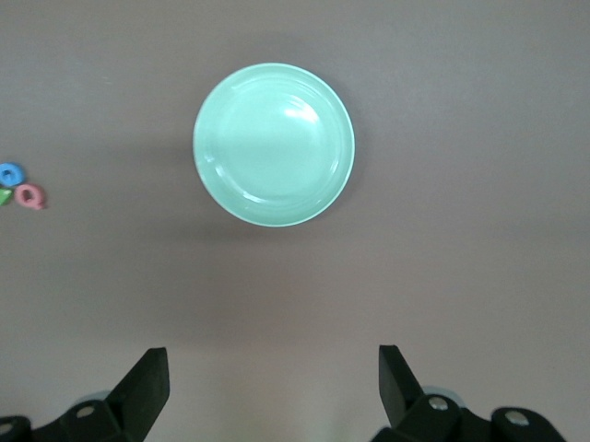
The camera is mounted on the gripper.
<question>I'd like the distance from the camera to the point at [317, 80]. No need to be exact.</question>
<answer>Close to 0.42 meters.</answer>
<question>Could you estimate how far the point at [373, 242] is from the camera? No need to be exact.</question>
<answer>That's 0.49 meters.</answer>
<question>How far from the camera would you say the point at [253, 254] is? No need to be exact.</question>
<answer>That's 0.51 meters.</answer>
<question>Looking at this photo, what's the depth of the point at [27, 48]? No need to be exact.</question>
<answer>About 0.44 meters.</answer>
